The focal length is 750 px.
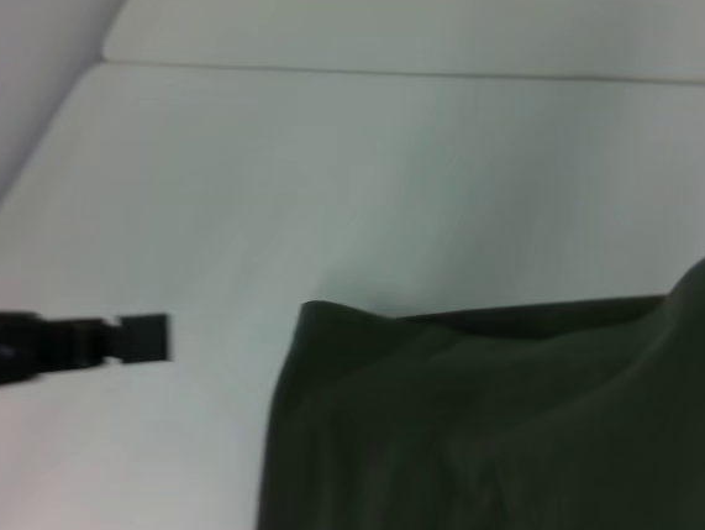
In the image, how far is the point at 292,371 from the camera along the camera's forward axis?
0.371 metres

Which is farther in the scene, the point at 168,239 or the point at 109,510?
the point at 168,239

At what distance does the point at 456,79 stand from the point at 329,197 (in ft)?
0.347

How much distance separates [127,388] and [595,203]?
0.315 m

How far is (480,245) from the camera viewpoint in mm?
394

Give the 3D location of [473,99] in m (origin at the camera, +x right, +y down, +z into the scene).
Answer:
(0.071, -0.098, 0.444)

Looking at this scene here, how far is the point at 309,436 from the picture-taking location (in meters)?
0.357

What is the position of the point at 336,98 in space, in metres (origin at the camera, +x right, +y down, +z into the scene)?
(-0.011, -0.114, 0.514)

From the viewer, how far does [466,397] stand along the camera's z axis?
332mm

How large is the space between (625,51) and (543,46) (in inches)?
1.90

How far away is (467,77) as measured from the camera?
0.454 m

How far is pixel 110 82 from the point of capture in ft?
2.320

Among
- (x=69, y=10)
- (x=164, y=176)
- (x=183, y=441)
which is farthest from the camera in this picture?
(x=69, y=10)

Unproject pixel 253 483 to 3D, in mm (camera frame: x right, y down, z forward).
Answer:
(-53, 117, 400)

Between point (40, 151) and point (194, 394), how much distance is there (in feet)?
1.251

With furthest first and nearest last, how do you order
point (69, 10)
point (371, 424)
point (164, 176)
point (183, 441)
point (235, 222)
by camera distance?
point (69, 10) > point (164, 176) > point (235, 222) > point (183, 441) > point (371, 424)

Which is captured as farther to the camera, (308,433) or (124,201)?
(124,201)

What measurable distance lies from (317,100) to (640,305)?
0.927ft

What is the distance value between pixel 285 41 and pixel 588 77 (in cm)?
25.7

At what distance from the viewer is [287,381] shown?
1.219ft

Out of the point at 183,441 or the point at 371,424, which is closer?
the point at 371,424

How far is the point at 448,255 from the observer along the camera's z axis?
0.402 m

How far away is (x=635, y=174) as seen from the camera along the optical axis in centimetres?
36.5
